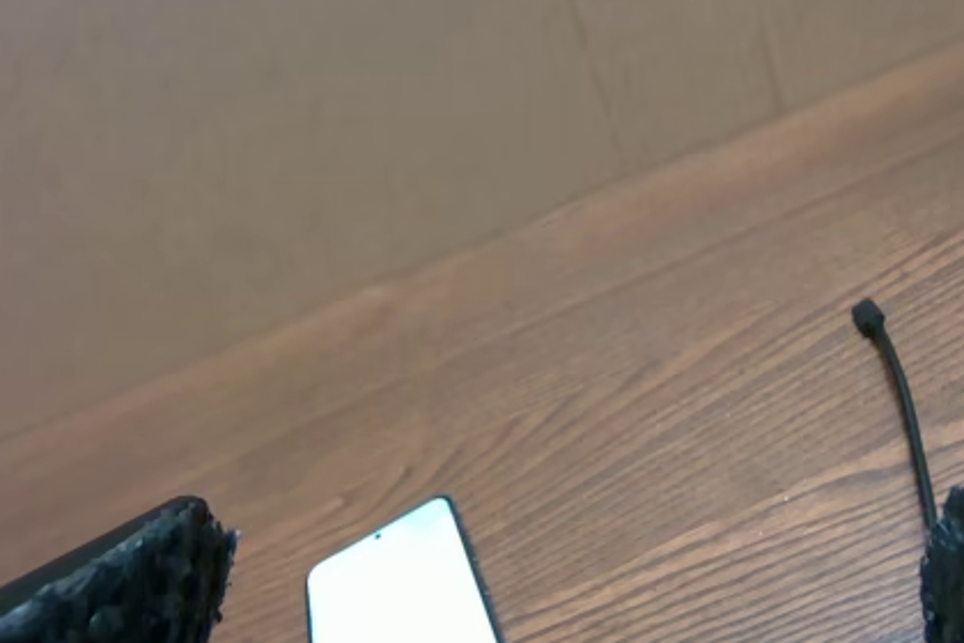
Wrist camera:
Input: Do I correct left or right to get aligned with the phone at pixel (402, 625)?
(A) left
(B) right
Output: A
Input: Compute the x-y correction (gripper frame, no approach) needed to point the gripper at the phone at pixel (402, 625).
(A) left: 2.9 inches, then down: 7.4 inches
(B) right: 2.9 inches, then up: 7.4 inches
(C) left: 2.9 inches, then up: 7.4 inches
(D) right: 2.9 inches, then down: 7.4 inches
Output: A
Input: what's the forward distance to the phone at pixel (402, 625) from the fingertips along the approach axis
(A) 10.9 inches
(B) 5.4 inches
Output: B
